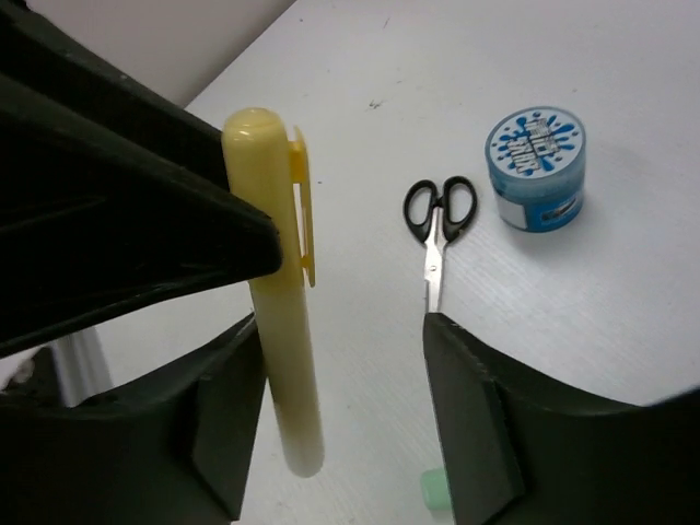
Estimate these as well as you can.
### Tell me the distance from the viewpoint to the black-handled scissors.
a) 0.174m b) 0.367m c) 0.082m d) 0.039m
b) 0.367m

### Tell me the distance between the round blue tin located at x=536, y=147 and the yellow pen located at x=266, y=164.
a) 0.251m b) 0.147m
a) 0.251m

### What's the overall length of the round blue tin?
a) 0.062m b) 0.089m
b) 0.089m

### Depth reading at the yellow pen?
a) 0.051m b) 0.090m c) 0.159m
b) 0.090m

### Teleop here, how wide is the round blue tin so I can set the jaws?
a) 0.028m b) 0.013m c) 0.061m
c) 0.061m

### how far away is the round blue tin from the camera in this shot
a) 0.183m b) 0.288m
b) 0.288m

